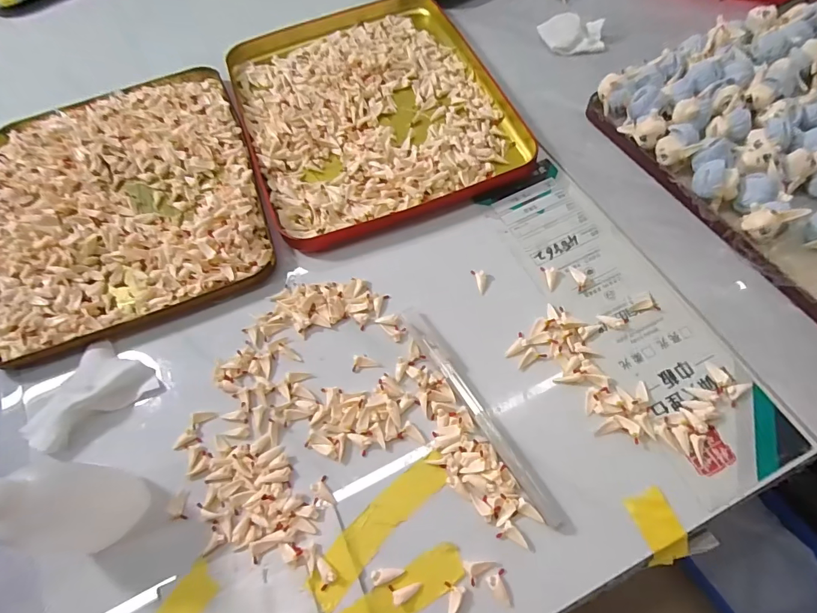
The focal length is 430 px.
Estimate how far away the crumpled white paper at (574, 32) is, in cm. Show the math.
Endpoints: (536, 28), (602, 28)
Real size ≈ 5.8 cm
Size in the image = 602 − 536 = 66 px
Depth = focal length × real size / size in the image = 430 × 5.8 / 66 = 37.8 cm
